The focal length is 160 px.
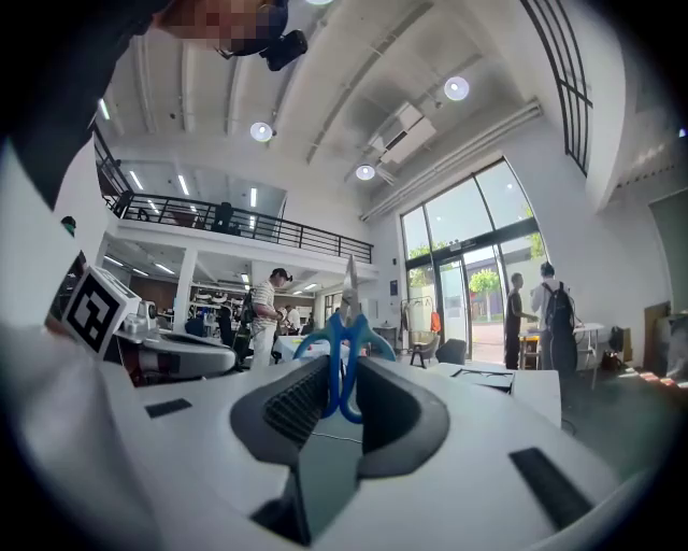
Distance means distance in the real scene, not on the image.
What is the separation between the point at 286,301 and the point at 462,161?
7711mm

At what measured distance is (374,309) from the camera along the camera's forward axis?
5.574 metres

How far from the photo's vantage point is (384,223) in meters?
5.746

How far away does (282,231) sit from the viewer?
4515 mm

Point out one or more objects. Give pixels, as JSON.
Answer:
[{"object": "scissors", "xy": [343, 361]}]

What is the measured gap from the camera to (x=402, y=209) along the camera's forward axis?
5134 mm

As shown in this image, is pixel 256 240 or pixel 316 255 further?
pixel 316 255

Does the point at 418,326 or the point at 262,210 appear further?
the point at 262,210

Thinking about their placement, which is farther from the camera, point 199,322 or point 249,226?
point 249,226

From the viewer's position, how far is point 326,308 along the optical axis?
6.630 meters

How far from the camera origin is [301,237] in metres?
4.649

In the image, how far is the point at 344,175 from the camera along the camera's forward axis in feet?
18.284

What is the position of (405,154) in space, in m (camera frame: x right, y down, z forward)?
(1.668, -3.420, 3.770)

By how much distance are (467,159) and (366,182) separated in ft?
11.558

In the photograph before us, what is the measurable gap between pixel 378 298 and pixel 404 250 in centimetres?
186.4

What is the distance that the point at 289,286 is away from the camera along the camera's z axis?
6384 mm

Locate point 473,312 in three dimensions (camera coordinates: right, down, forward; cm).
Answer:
(299.9, 86.2, 319.9)

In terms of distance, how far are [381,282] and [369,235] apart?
197.1 centimetres
